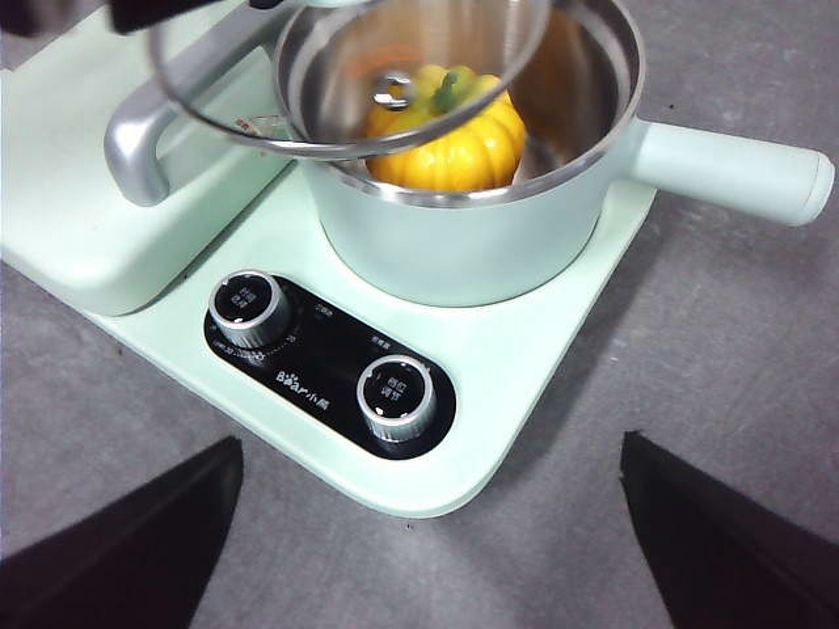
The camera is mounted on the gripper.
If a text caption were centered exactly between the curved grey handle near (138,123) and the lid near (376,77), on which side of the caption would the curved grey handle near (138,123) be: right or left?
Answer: left
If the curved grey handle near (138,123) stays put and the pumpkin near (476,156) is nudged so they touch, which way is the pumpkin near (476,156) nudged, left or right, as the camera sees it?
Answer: left
